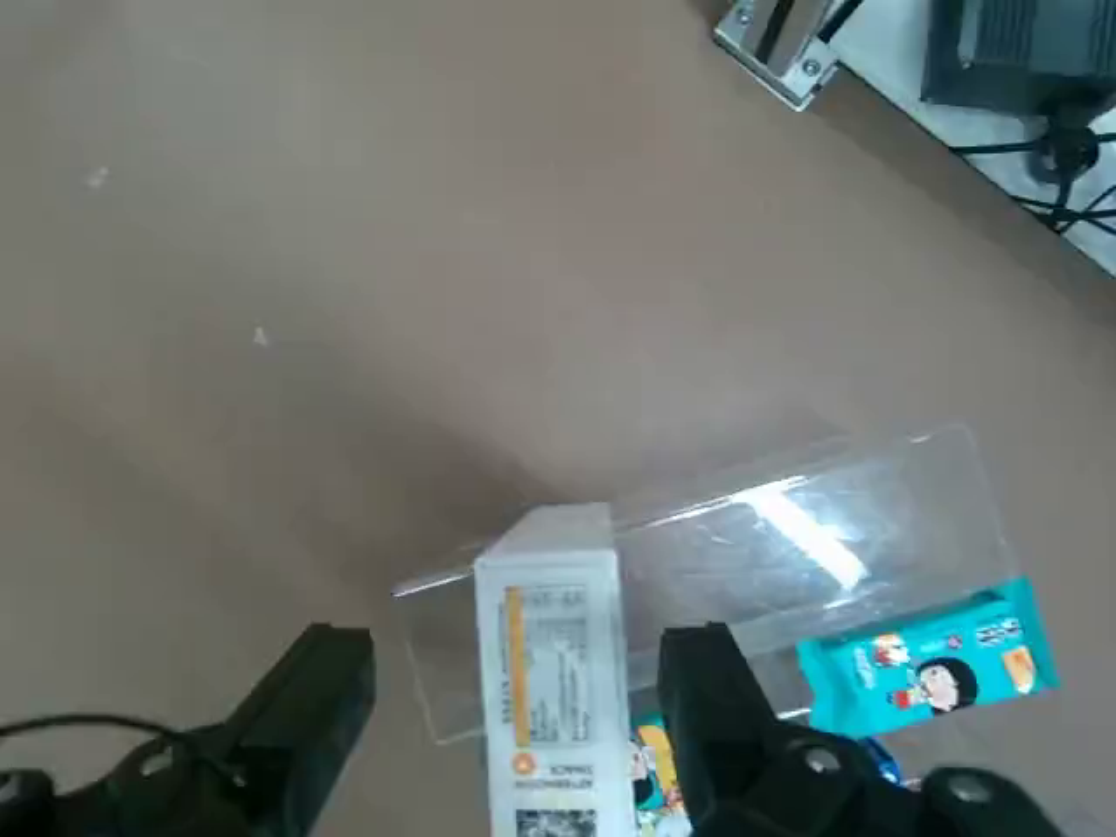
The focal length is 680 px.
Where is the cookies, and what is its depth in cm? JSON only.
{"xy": [548, 602], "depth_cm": 16.8}
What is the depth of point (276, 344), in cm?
48.6
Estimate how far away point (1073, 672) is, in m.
0.455
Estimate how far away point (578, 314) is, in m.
0.476
